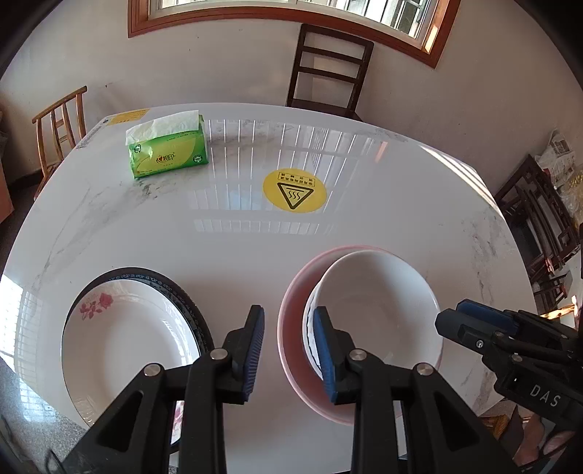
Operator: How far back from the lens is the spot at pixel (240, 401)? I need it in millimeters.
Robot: Somewhere near 65 mm.
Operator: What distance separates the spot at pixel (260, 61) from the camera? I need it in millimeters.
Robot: Maybe 735 mm.
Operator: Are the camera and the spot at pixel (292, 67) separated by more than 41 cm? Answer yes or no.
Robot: yes
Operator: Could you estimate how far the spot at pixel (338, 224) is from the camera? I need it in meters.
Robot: The depth is 0.308 m.
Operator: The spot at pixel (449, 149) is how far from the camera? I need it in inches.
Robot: Somewhere near 43.9 in.
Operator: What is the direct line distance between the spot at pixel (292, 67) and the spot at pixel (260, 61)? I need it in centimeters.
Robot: roughly 15.0 cm
